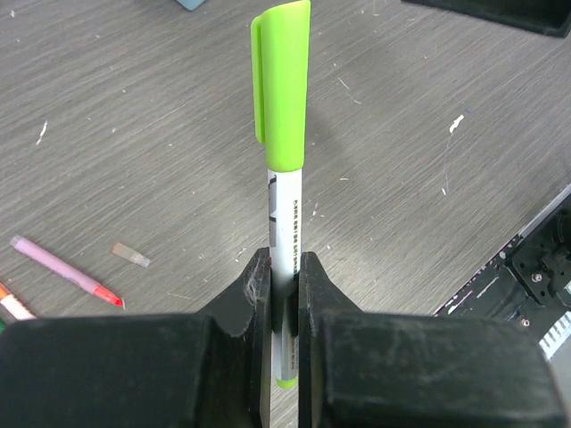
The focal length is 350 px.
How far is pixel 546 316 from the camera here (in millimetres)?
403

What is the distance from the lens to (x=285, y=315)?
0.120 m

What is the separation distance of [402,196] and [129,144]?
29.0 centimetres

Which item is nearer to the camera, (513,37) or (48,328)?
(48,328)

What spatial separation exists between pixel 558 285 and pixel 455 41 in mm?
327

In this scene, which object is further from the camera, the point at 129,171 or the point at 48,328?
the point at 129,171

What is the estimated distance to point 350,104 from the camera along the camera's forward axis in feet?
1.302

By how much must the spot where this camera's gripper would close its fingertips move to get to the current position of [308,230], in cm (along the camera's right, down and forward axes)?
(2.5, -0.2, 21.0)

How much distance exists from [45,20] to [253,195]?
0.263 meters

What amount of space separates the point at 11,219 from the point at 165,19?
24.7 centimetres

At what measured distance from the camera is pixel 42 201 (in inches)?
12.12

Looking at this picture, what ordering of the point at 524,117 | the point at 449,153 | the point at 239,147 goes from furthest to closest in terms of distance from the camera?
the point at 524,117
the point at 449,153
the point at 239,147

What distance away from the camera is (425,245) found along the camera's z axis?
0.387 m

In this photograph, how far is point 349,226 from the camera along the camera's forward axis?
0.371 meters

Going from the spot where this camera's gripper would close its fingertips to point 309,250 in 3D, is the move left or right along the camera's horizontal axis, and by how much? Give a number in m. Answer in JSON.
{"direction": "right", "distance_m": 0.026}

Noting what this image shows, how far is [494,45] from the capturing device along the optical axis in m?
0.464

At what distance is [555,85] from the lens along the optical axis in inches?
18.77

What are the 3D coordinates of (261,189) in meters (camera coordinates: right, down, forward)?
(-0.024, -0.026, 0.356)

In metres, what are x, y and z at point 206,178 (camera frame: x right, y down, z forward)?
(-0.078, -0.036, 0.345)

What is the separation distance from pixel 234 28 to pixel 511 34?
1.253 feet

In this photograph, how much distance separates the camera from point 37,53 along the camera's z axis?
0.329 metres

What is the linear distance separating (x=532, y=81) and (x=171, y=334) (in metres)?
0.586

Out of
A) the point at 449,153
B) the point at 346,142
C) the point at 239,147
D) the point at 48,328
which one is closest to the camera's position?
the point at 48,328

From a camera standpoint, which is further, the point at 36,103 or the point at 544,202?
the point at 544,202

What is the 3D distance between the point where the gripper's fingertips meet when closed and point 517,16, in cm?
15.4

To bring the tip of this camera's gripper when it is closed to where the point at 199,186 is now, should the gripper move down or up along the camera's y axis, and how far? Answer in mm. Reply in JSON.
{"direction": "up", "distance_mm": 45}

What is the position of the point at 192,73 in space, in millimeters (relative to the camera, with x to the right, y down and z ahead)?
(-97, -147, 361)
